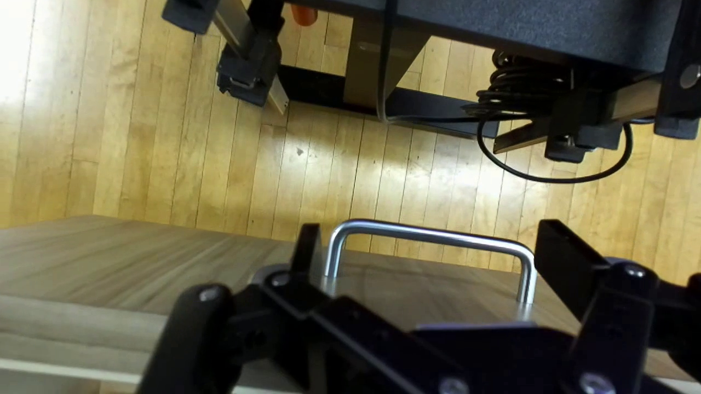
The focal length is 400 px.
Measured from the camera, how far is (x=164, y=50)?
85.7 cm

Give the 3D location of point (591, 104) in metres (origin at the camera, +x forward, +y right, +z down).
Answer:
(0.214, 0.126, -0.049)

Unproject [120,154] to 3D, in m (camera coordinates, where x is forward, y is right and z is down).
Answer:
(0.863, -0.500, -0.091)

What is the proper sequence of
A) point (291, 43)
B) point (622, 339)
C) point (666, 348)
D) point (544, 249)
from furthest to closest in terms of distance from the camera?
point (291, 43) > point (544, 249) > point (666, 348) > point (622, 339)

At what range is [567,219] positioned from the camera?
0.931 metres

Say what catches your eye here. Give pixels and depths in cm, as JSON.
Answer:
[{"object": "black stand", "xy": [536, 33], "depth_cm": 15.7}]

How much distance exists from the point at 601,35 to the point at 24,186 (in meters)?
1.061

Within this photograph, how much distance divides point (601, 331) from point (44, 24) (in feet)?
3.625

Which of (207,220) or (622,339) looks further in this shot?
(207,220)

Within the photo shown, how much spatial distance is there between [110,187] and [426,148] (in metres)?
0.692

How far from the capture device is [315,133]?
879 mm

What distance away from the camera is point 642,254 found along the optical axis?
3.115 feet

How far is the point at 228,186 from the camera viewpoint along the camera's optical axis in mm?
875

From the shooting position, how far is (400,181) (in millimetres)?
897

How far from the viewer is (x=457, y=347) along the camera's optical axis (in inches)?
3.54

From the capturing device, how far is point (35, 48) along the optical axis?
0.845 m

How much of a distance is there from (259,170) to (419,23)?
2.468 ft

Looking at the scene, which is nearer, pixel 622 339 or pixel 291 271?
pixel 622 339
